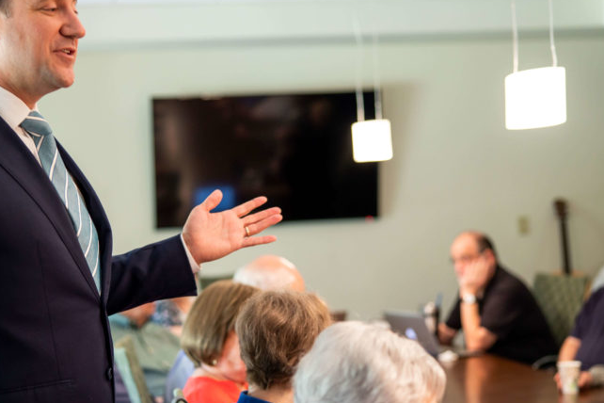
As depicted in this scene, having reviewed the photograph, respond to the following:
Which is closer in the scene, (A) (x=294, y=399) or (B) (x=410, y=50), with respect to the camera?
(A) (x=294, y=399)

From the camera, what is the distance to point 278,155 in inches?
234

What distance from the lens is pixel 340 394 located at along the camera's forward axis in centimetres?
139

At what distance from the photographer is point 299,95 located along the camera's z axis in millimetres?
5953

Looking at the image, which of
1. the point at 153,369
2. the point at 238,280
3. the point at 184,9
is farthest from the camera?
the point at 184,9

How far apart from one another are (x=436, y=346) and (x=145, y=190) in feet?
8.04

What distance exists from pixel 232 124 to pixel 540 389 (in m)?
3.03

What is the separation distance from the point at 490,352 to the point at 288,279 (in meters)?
1.89

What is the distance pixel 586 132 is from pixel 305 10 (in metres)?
2.12

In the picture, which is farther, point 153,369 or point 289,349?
point 153,369

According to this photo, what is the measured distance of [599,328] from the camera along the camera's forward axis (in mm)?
4202

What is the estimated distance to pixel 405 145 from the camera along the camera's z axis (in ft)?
20.2

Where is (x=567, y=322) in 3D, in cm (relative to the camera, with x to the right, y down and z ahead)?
(153, 70, 546)

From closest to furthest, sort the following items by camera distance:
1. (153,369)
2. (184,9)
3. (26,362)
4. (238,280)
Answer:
1. (26,362)
2. (238,280)
3. (153,369)
4. (184,9)

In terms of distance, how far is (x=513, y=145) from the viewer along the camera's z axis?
6.28m

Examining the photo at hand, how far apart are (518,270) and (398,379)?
506cm

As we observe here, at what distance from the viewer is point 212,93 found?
19.5 feet

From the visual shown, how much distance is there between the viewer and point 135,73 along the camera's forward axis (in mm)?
5838

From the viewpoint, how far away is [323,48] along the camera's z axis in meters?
6.06

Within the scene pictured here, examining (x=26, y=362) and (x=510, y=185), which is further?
(x=510, y=185)

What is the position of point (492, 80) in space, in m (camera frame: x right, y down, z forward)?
(1.25, -0.80, 6.22)

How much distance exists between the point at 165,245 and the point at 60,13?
48 cm

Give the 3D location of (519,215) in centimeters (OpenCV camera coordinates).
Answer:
(145, 9, 630)
